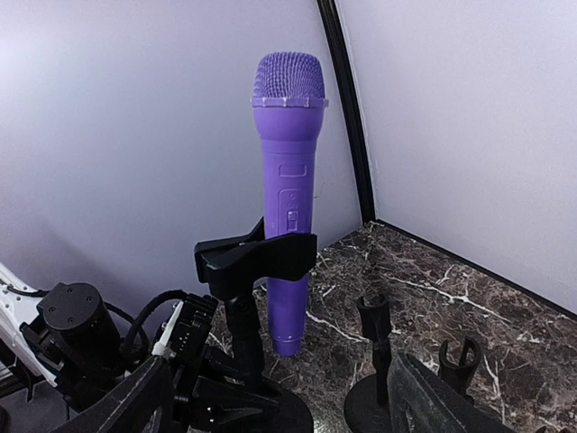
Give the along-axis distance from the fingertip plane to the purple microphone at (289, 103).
11.8 cm
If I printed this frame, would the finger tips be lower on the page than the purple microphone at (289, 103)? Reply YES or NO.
YES
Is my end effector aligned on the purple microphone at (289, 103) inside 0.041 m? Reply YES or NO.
NO
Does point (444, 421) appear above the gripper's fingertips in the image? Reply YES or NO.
NO
